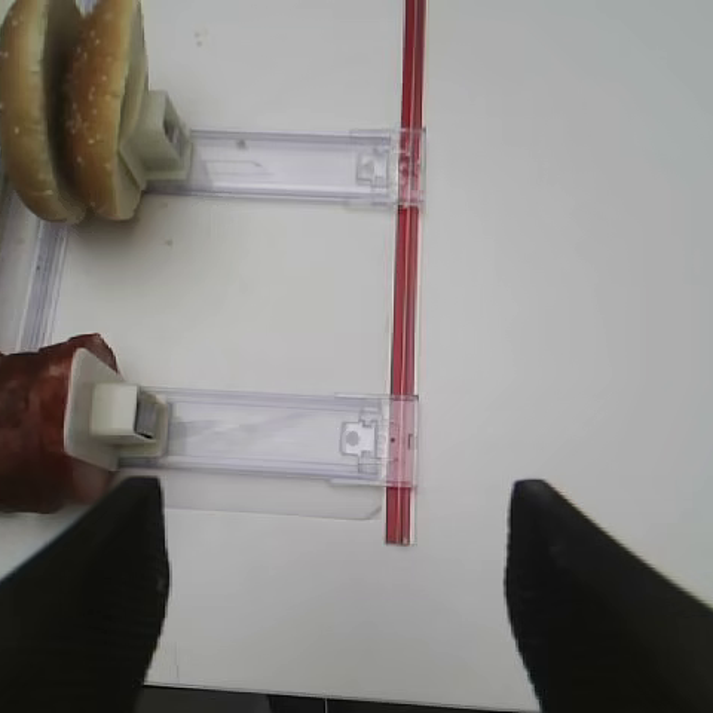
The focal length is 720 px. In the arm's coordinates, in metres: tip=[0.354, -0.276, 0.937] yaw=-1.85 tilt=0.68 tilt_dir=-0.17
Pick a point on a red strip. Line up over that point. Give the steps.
Red strip: pixel (395, 508)
Where the gripper would land: (372, 548)
Error right in the image ≈ 0.010 m
Error up in the image ≈ 0.015 m
Image right, in the arm's axes = (cos(yaw), sin(yaw)) = (cos(-1.85), sin(-1.85)) = (-0.276, -0.961)
Image up, in the arm's axes = (-sin(yaw), cos(yaw)) = (0.961, -0.276)
Move = error right × image right + error up × image up = 0.010 × (-0.276, -0.961) + 0.015 × (0.961, -0.276) = (0.012, -0.014) m
New position = tip + move = (0.354, -0.276) + (0.012, -0.014) = (0.366, -0.290) m
Distance to move = √(0.012² + (-0.014)²) = 0.018 m
Lined up already (within 0.02 m)? 0.018 < 0.02, so yes
